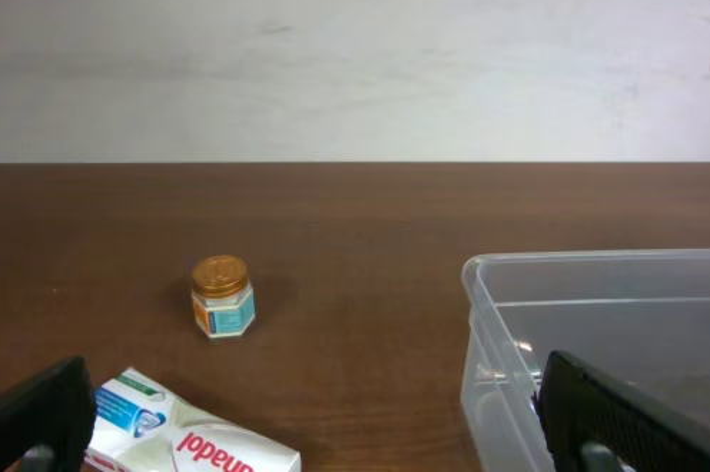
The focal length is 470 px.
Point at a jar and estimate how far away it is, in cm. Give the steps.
Location: (222, 288)
Endpoints: (218, 257), (228, 336)
Apparent span = √((228 - 218)² + (336 - 257)²) = 80 px
Real span ≈ 5.8 cm
Distance = focal length · real span / apparent span = 470 · 5.8 / 80 = 34.1 cm
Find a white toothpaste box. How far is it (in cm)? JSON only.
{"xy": [158, 435], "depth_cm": 23.9}
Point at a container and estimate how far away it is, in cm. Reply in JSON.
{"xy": [664, 313], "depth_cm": 28.9}
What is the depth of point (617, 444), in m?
0.07
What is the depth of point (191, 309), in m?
0.37
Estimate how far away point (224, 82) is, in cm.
58.1
